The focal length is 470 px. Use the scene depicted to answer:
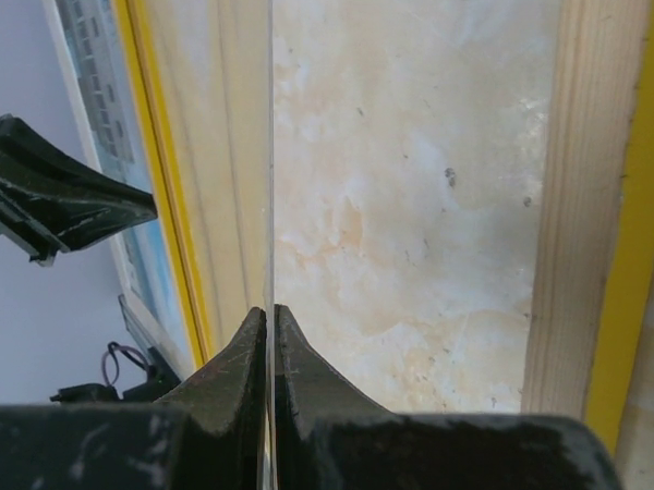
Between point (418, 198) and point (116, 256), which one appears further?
point (116, 256)

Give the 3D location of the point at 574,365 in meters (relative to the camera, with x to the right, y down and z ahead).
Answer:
(0.064, 0.031, 0.127)

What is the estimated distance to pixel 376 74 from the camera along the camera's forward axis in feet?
0.526

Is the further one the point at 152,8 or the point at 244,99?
the point at 152,8

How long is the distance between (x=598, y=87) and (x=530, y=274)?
51mm

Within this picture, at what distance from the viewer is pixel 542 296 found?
0.131 m

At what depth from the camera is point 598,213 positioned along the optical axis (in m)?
0.115

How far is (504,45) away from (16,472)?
0.428 ft

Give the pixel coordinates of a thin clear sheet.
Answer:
(265,149)

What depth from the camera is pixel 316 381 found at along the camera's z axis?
0.087 metres

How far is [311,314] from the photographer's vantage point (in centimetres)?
24.8

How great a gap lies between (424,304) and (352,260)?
4.0 centimetres

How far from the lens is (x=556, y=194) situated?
12.1cm

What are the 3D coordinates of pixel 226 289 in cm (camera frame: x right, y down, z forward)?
(-7.6, 3.3, 34.8)

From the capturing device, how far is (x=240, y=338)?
11.2 cm

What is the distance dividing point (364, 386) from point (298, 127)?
0.405ft

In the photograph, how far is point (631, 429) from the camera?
0.408 feet

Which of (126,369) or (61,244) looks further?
(126,369)
